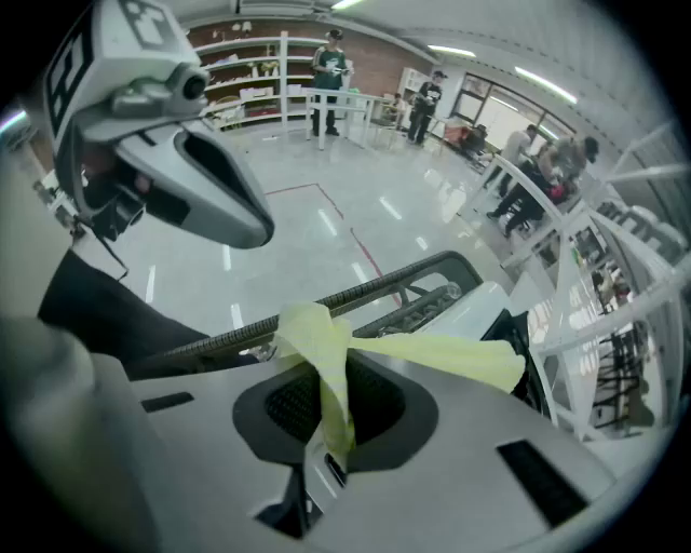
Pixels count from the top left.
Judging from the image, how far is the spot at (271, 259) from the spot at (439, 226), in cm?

147.8 cm

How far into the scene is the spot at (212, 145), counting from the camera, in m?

0.080 m

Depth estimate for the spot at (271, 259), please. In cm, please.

95.9 cm

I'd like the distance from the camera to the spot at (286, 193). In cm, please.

132.8 cm

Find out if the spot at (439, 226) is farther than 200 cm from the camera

No

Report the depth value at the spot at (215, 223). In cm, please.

7.4 cm

